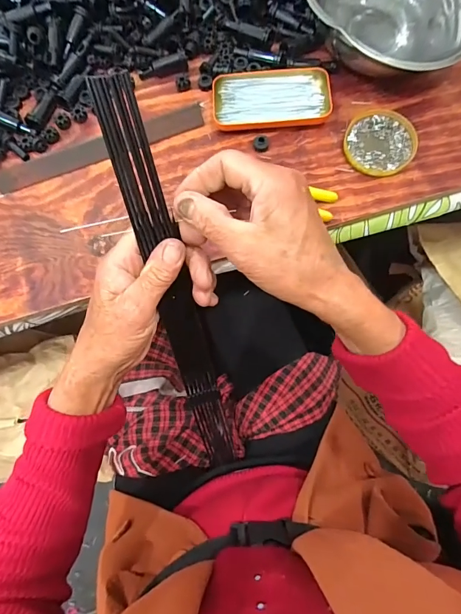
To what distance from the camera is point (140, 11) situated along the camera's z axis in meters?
0.495

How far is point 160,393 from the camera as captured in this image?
57.3 centimetres

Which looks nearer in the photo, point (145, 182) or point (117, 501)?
point (145, 182)

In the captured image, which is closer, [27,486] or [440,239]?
[27,486]

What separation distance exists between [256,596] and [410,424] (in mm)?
159

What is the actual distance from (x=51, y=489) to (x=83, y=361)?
0.105m

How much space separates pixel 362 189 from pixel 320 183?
5.1 centimetres

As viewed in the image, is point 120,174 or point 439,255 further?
point 439,255

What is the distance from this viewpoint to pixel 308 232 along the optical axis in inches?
9.13

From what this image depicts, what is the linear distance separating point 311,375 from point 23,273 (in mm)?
392

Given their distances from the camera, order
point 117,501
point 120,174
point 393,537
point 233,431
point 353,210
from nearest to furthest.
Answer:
point 120,174, point 393,537, point 353,210, point 117,501, point 233,431

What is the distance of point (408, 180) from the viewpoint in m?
0.454

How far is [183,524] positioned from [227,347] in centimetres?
28.7

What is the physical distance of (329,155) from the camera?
467mm

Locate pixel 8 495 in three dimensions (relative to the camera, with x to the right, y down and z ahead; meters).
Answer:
(-0.172, 0.146, 0.290)

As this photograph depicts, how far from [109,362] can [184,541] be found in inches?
8.45

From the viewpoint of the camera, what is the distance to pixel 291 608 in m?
0.216

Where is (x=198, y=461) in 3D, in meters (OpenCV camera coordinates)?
(-0.044, 0.213, 0.515)

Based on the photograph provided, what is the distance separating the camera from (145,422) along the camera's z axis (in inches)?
21.20

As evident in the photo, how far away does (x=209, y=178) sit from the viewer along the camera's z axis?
0.255 meters

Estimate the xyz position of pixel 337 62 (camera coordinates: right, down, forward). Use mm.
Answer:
(139, -319, 489)

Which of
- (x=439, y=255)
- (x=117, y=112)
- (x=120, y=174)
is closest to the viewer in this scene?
(x=117, y=112)

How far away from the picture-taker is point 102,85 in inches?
8.12
